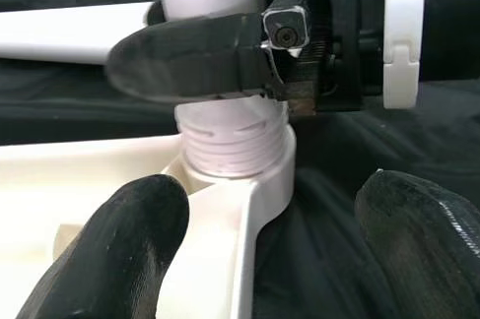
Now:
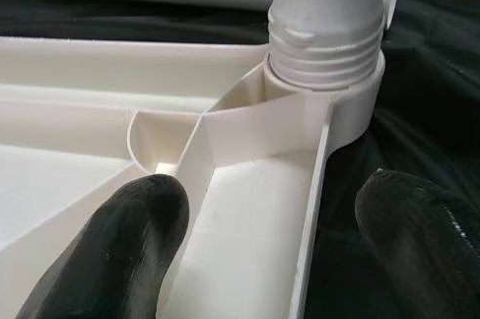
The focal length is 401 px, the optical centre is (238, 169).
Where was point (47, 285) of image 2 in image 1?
on the gripper
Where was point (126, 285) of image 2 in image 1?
on the gripper
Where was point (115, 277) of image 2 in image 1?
on the gripper
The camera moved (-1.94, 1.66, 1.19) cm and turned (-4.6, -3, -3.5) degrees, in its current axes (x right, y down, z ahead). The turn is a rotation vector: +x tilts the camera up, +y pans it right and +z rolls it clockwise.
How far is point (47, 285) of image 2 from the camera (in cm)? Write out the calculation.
In image 1: it moves with the camera, so can't triangulate
Estimated depth ≈ 6.1 cm
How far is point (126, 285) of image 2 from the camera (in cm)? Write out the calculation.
In image 1: it moves with the camera, so can't triangulate
Estimated depth ≈ 6.4 cm
